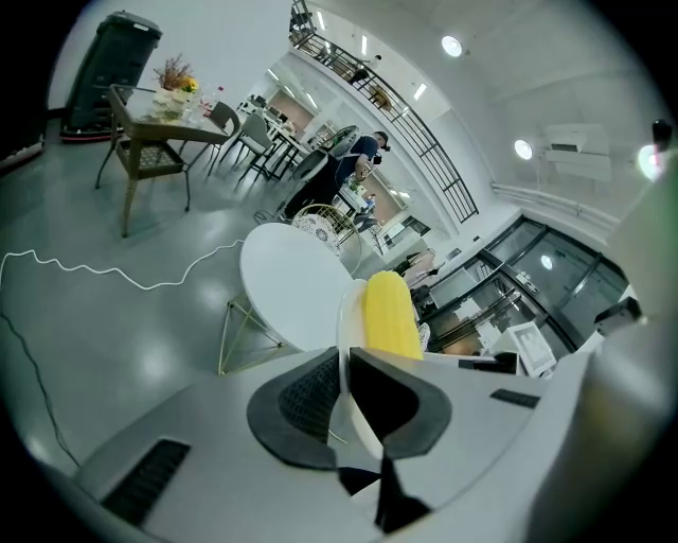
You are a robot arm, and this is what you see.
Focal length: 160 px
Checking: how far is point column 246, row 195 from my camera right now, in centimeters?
Roughly 161.2 centimeters from the viewpoint.
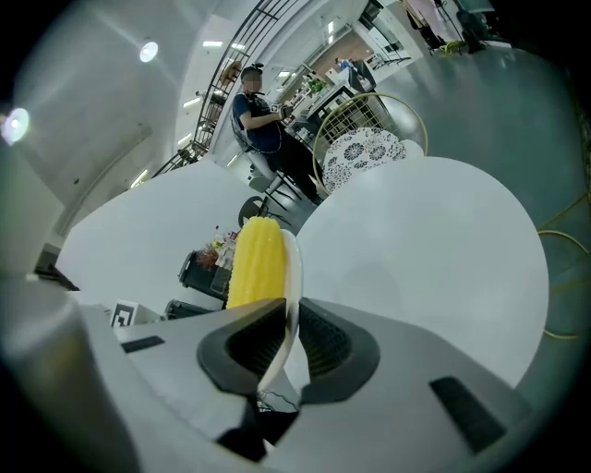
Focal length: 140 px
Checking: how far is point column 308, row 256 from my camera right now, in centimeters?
Roughly 33.9 centimeters from the viewpoint.
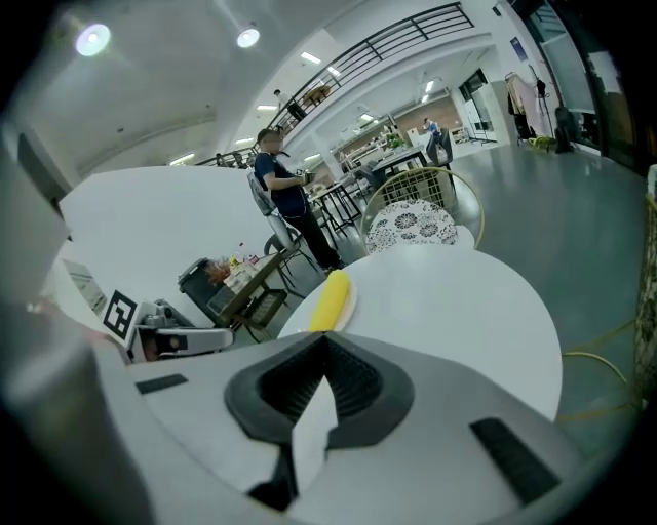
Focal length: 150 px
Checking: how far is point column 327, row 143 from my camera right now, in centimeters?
Roughly 404.6 centimeters from the viewpoint.
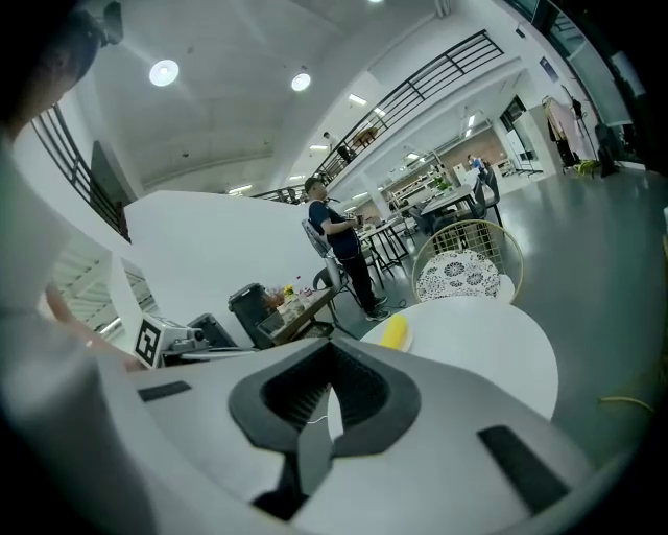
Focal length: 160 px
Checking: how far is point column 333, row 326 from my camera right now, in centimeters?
Roughly 142.9 centimeters from the viewpoint.
